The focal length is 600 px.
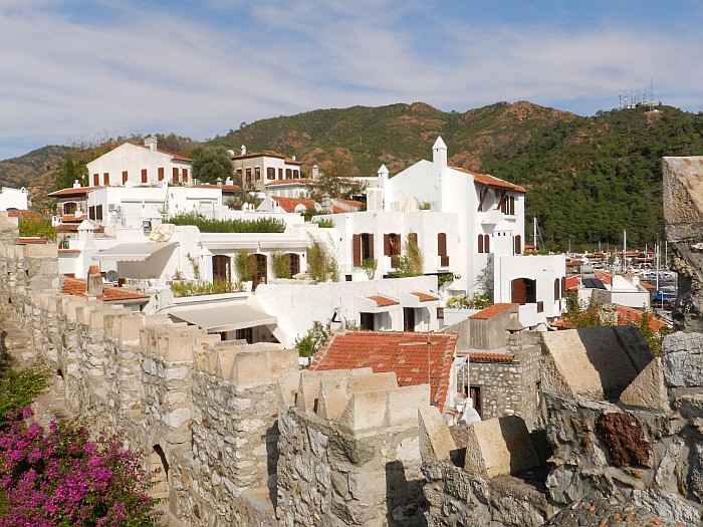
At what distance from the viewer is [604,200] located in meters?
57.9

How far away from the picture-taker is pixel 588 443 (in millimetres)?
2584

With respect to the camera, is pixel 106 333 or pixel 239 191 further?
pixel 239 191

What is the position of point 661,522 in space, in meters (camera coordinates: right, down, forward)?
(1.17, 0.98, 2.28)

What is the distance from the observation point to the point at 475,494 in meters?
3.12

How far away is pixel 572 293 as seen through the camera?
33.8 metres

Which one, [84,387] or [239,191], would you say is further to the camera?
[239,191]

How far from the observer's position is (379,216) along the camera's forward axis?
3203 cm

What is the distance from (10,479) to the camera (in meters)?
8.26

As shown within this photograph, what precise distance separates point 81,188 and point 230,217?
19034mm

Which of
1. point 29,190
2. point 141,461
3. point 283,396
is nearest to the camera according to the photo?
point 283,396

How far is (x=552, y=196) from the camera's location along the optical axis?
197 feet

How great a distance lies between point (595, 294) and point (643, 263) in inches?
1006

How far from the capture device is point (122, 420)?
9.55 metres

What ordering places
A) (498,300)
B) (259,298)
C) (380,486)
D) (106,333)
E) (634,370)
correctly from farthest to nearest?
1. (498,300)
2. (259,298)
3. (106,333)
4. (380,486)
5. (634,370)

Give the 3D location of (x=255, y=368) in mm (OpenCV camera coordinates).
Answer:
(-973, 1070, 6102)

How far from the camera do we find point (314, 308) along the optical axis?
25.5 m

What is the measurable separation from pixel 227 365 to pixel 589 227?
56.2 m

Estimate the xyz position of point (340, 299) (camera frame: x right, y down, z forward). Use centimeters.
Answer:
(-46, 157, 2616)

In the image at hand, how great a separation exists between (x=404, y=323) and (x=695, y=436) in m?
26.0

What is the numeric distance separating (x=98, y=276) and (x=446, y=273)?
19321mm

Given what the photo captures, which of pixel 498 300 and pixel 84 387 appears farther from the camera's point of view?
pixel 498 300

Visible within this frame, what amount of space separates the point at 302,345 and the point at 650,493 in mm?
22654
